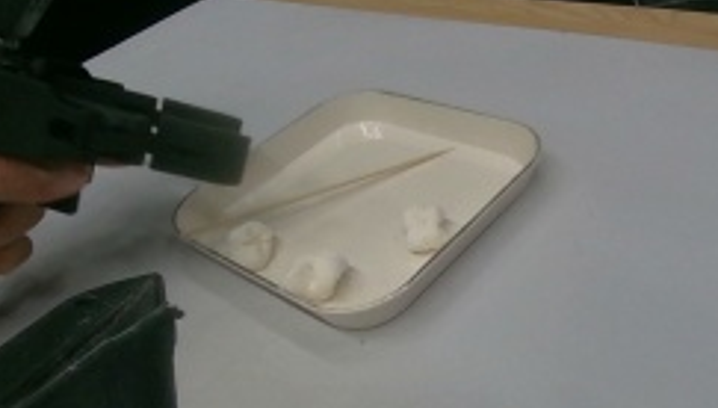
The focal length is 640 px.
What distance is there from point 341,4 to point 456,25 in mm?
184

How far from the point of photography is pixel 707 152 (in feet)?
0.997

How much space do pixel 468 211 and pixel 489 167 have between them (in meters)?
0.038

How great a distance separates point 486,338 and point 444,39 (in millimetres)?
295

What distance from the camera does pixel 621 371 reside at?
217 mm

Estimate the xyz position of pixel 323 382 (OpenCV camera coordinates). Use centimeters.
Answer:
(-1.4, 7.0, 24.8)

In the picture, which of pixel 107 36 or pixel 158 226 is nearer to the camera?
pixel 158 226

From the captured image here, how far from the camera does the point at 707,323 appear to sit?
22.4cm

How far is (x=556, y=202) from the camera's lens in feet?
0.987

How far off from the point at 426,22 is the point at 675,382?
1.231ft

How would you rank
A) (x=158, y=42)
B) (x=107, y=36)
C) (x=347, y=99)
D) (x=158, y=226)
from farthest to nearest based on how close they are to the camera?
(x=107, y=36)
(x=158, y=42)
(x=347, y=99)
(x=158, y=226)

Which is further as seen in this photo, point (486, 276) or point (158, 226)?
point (158, 226)

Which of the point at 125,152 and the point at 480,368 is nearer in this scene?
the point at 480,368

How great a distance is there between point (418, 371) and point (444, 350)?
14mm

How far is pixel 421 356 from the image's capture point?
246 millimetres

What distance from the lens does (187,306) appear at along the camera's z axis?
305 mm

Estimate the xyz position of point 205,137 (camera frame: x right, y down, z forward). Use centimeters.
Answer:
(-6.9, -2.9, 30.4)

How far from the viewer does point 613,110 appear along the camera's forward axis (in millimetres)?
353

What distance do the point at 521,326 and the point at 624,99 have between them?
0.179 metres

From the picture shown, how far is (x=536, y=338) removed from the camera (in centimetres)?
23.9

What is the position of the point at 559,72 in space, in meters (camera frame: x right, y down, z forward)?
(0.127, -0.082, 0.402)

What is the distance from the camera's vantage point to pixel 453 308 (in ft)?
0.861

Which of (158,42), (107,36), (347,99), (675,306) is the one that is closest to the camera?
(675,306)
